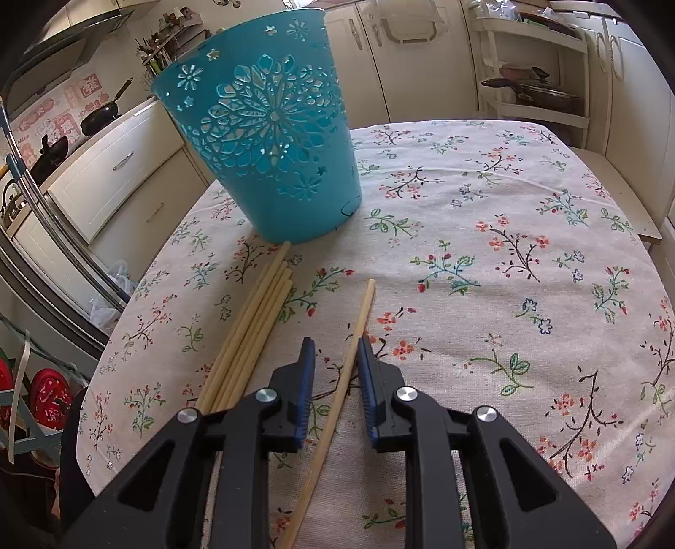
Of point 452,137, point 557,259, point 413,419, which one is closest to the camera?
point 413,419

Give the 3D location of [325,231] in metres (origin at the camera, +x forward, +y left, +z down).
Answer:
(0.192, 0.010, -0.038)

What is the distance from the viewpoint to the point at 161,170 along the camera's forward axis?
1019mm

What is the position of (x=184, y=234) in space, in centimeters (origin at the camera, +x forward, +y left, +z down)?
(27.0, 18.5, -5.7)

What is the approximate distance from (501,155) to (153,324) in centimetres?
36.8

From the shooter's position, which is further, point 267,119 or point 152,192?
point 152,192

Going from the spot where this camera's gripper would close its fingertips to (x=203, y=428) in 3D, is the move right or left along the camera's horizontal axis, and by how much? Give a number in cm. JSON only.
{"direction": "left", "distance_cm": 4.1}

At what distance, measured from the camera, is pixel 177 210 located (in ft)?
3.873

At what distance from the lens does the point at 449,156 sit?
0.218 metres

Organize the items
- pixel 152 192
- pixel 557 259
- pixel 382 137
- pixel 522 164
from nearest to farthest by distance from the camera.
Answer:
pixel 557 259 → pixel 522 164 → pixel 382 137 → pixel 152 192

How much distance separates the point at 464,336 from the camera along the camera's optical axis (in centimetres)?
11.5

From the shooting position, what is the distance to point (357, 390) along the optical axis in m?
0.116

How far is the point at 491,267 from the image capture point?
13.3cm

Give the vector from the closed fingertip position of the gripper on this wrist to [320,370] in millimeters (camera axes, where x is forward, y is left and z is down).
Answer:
(-2, 10, 9)

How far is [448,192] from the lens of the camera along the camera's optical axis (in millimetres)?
184

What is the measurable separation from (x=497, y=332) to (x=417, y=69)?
0.981 meters

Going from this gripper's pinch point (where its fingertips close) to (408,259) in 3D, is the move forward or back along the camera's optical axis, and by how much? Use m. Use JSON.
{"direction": "forward", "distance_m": 0.027}

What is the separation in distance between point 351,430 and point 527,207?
18.9 centimetres

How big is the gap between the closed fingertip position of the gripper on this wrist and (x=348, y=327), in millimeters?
16

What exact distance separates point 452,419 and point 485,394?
0.128 feet

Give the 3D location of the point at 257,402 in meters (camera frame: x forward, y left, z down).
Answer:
(0.072, 0.025, 0.037)

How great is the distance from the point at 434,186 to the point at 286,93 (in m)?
0.137

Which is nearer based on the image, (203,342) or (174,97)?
(174,97)

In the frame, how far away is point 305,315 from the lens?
15.2cm

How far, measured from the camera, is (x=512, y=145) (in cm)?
20.4

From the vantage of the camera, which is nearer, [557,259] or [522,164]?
[557,259]

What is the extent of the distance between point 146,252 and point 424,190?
51.30 inches
